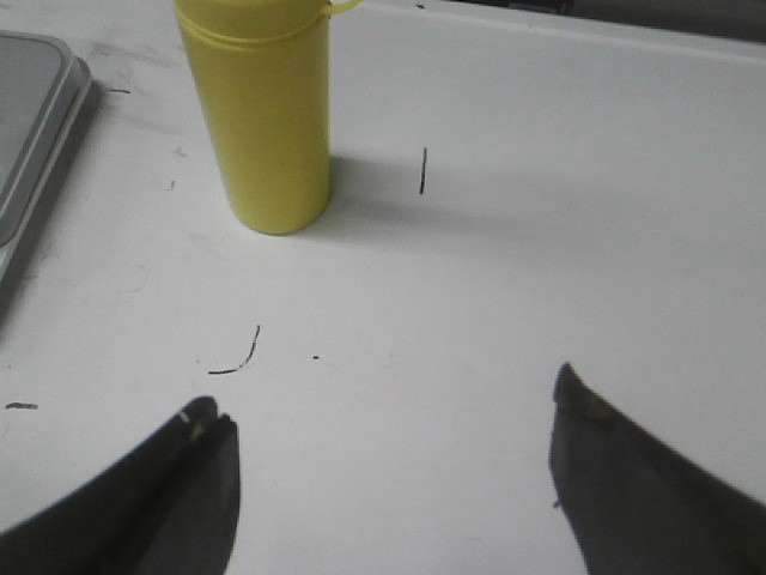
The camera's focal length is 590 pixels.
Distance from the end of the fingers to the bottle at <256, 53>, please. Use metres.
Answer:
0.175 metres
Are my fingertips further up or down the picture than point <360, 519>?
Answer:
up
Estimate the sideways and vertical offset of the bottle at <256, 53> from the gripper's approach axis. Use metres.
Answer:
left by 0.053 metres, up by 0.070 metres
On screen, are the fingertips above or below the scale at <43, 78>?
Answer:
below
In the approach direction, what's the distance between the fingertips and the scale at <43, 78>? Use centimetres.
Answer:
26.7 centimetres
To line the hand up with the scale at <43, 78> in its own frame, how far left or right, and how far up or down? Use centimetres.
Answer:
left by 20.2 centimetres, up by 5.6 centimetres
